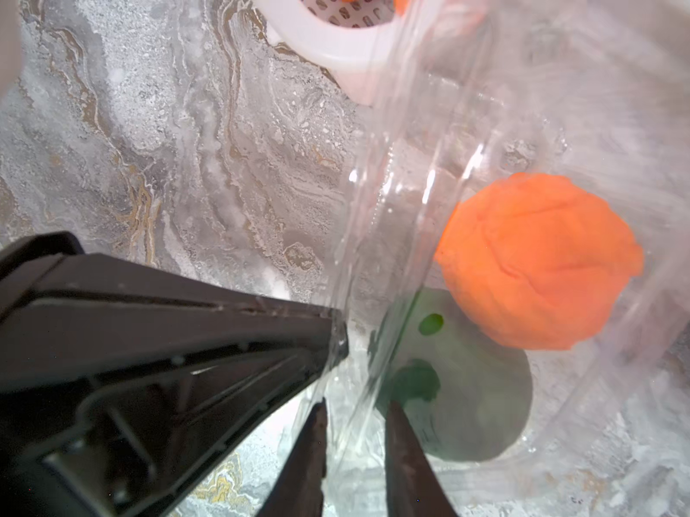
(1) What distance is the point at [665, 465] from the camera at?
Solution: 184 millimeters
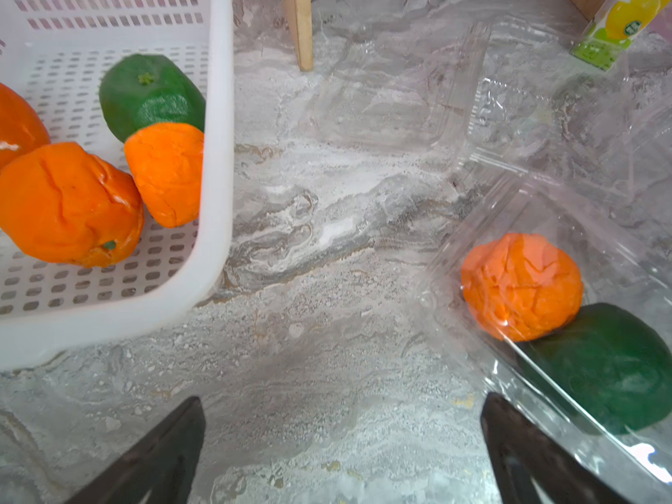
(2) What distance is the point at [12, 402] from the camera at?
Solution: 189 millimeters
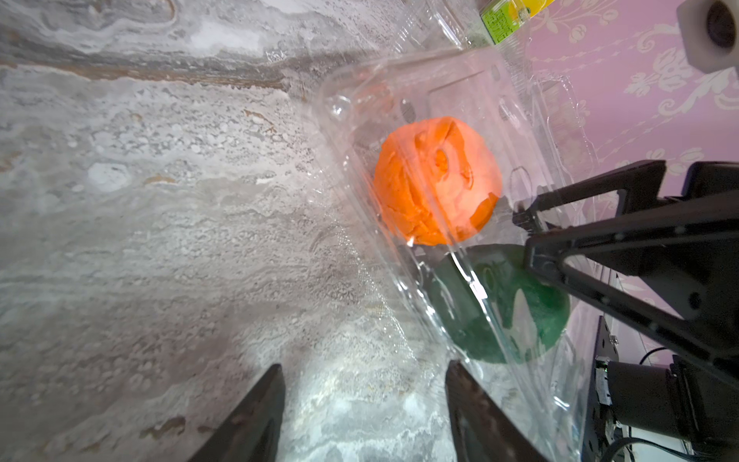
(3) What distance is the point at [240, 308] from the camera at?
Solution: 107 millimeters
